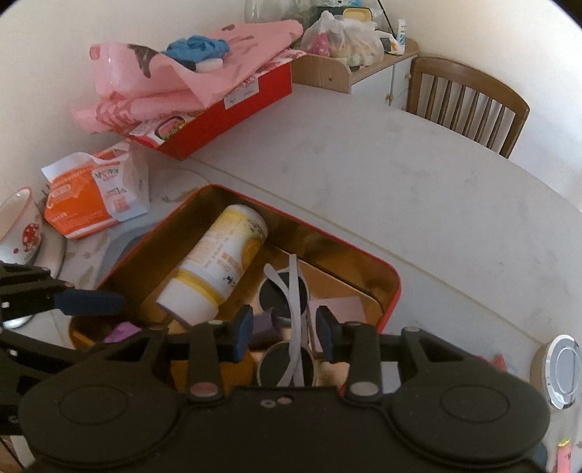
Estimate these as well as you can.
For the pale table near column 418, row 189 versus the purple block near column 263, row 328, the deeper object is the pale table.
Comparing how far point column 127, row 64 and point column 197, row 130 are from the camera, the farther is point column 197, row 130.
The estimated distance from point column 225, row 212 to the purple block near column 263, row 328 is 10 centimeters.
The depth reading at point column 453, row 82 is 69 centimeters.
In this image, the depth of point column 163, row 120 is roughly 25 centimeters.
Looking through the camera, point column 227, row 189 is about 22 centimeters away.
